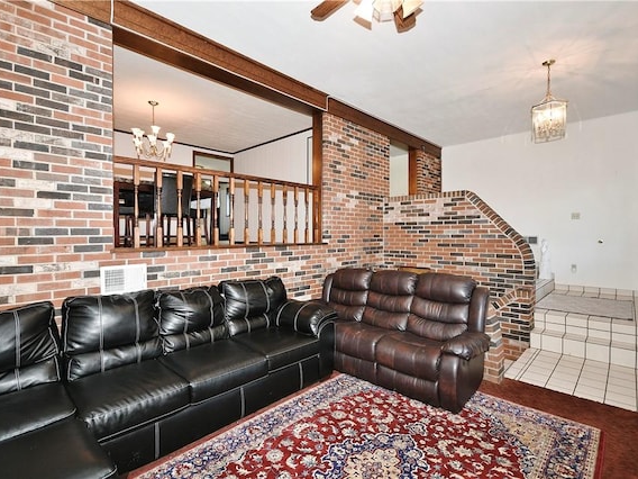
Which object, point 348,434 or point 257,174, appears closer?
point 348,434

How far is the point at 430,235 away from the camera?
17.2 ft

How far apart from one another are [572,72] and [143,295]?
5102 millimetres

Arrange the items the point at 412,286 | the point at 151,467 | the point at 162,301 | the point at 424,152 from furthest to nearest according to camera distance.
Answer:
the point at 424,152 > the point at 412,286 > the point at 162,301 > the point at 151,467

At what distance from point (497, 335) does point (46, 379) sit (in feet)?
12.1

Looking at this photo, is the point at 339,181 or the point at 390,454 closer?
the point at 390,454

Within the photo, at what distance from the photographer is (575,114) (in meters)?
5.39

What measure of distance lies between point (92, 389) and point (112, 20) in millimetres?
2727

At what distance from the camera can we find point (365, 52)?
3402 mm

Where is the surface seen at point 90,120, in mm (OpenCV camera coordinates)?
(-1762, -913, 2571)

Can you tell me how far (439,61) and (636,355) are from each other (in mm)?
3820

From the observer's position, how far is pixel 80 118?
8.26 feet

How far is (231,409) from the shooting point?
2.43m

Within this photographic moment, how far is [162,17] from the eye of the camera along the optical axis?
2.89 meters

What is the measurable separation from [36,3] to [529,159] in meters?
7.17

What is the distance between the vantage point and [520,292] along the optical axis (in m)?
4.28

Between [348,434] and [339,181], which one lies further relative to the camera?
[339,181]

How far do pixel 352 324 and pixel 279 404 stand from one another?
1.10 meters

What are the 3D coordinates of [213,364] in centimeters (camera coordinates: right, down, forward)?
(-75, 90, 240)

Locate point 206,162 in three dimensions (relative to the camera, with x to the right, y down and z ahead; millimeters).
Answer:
(-2614, -1781, 7735)

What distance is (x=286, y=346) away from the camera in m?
2.85

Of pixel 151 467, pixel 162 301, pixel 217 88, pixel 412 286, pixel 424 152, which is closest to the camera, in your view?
pixel 151 467

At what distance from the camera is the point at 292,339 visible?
119 inches
